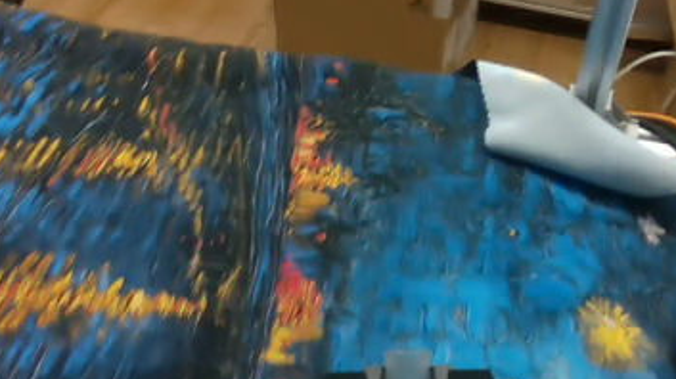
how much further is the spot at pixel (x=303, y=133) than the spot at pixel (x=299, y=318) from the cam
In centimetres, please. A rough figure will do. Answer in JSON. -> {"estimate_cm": 15}
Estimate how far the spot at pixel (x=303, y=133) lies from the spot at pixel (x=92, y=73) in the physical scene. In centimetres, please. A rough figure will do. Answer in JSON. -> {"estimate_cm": 22}
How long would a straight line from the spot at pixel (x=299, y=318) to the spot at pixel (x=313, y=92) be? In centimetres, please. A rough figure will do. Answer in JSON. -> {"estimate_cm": 26}
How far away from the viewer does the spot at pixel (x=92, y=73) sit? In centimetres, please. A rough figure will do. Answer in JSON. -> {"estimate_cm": 84}
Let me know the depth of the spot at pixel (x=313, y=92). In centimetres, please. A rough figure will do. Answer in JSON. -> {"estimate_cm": 82}
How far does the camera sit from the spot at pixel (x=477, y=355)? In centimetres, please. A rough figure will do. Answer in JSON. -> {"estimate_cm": 61}
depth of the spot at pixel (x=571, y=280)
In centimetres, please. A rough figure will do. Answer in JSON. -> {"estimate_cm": 66}
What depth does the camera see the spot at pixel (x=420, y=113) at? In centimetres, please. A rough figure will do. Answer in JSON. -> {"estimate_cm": 80}
